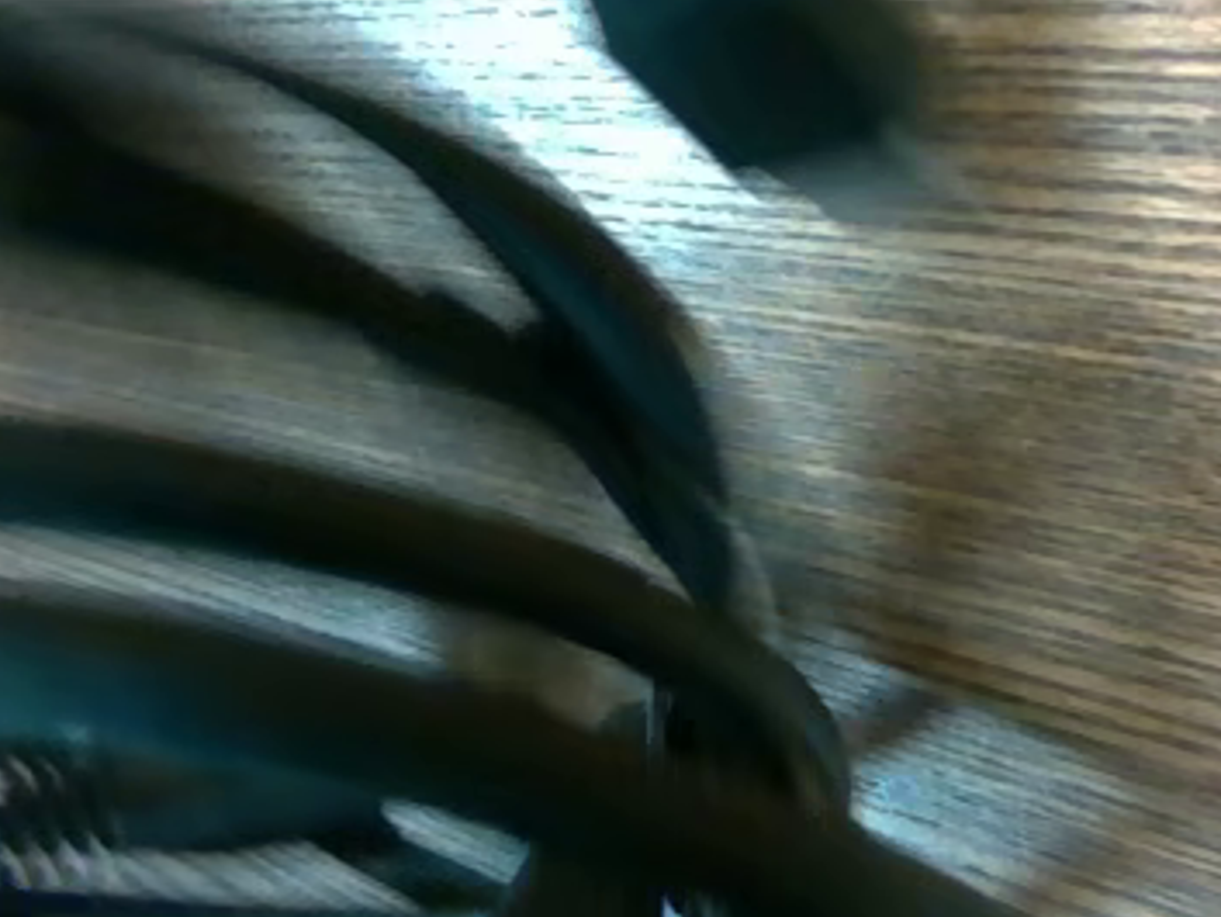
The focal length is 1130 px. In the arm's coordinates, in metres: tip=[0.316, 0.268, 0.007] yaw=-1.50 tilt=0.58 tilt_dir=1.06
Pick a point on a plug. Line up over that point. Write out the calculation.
Plug: at (752, 29)
Going straight down, the gripper lands at: (779, 670)
Offset right in the image ≈ -0.003 m
Offset up in the image ≈ 0.062 m
Image right, in the arm's axes = (cos(yaw), sin(yaw)) = (cos(-1.50), sin(-1.50)) = (0.071, -0.997)
Image up, in the arm's axes = (-sin(yaw), cos(yaw)) = (0.997, 0.071)
Move = offset right × image right + offset up × image up = -0.003 × (0.071, -0.997) + 0.062 × (0.997, 0.071) = (0.062, 0.007) m
Target = tip + move = (0.316, 0.268) + (0.062, 0.007) = (0.378, 0.275) m
Length of the move = √(0.062² + 0.007²) = 0.062 m
Already lined up (within 0.02 m)? 0.062 ≥ 0.02, so no
